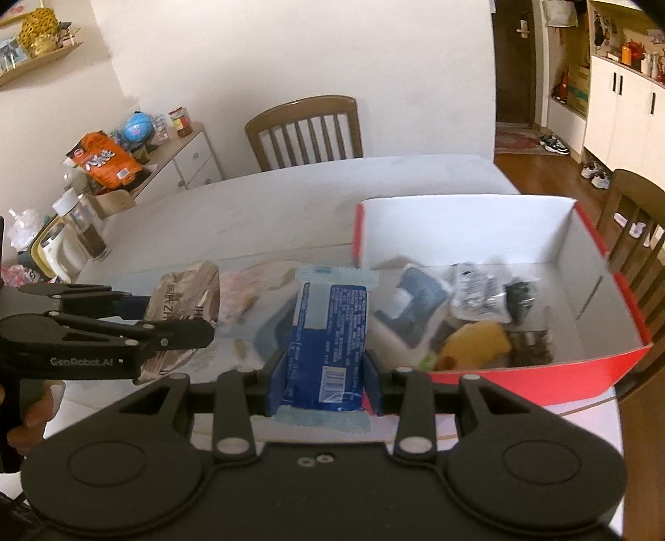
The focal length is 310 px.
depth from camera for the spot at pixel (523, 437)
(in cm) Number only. 5.2
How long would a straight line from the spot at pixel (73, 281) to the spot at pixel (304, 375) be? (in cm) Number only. 80.3
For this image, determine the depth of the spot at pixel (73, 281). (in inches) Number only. 24.0
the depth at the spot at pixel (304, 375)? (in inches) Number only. 5.4
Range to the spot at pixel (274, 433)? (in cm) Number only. 28.4
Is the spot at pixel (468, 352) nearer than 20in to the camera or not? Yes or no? Yes
